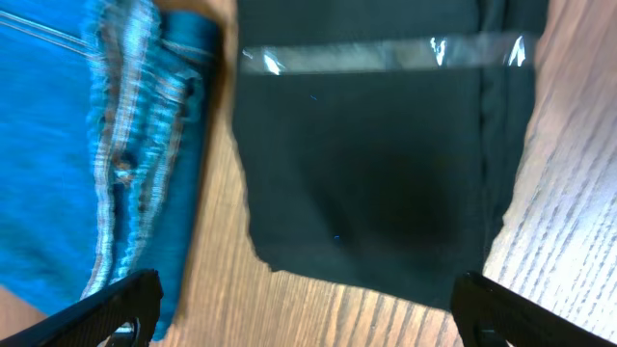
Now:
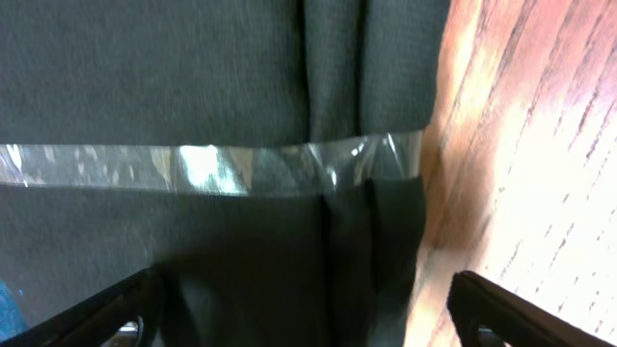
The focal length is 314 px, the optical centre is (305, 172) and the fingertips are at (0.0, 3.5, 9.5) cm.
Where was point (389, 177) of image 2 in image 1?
[516, 64]
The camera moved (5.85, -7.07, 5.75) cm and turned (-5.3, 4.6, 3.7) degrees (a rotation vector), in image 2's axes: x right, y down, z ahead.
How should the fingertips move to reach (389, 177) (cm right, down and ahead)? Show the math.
In image 1: (516, 64)
Lens distortion: small
With the camera's turn undone = (516, 64) rotated by (5.3, -4.6, -3.7) degrees = (480, 24)
Parallax in y = 24 - 177 = -153 px
Pixels from centre = 24 - 172 = -148 px
Depth = (focal length * move down - pixels from centre * move ahead) / parallax = (314 * (-7.07) - (-148) * 5.75) / (-153) = (-2219.98 - (-851)) / (-153) = -1368.98 / (-153) = 8.9 cm
Right of the camera = (x - centre x) * depth / focal length = (389 - 305) * 8.9 / 314 = 2.4 cm
Down from the camera = (y - centre y) * depth / focal length = (177 - 172) * 8.9 / 314 = 0.1 cm
From the fingertips = (right, down, depth) - fingertips = (2.4, 0.1, 8.9) - (0.0, 3.5, 9.5) = (2.4, -3.4, -0.6) cm
Between the fingers? no
